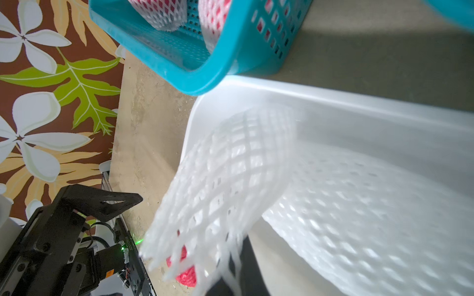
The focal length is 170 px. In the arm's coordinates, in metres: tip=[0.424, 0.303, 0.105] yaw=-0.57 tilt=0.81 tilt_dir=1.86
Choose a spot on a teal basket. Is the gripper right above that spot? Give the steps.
Teal basket: at (262, 25)
Going straight down, the gripper lands at: (292, 205)
Error right in the picture ≈ 0.008 m (measured parallel to the ground, though from here the point appears left of the landing spot)
Error up in the picture ≈ 0.123 m
Picture right, in the arm's axes = (cos(yaw), sin(yaw)) = (cos(-0.57), sin(-0.57)) = (0.842, -0.540)
Picture up, in the arm's axes = (-sin(yaw), cos(yaw)) = (0.540, 0.842)
Move = error right · picture right + error up · picture up = 0.008 · (0.842, -0.540) + 0.123 · (0.540, 0.842) = (0.073, 0.099) m
Goal = tip + move = (0.424, 0.303) + (0.073, 0.099) = (0.497, 0.402) m
Length of the move = √(0.073² + 0.099²) = 0.123 m
Lined up (within 0.02 m)? 0.123 ≥ 0.02, so no
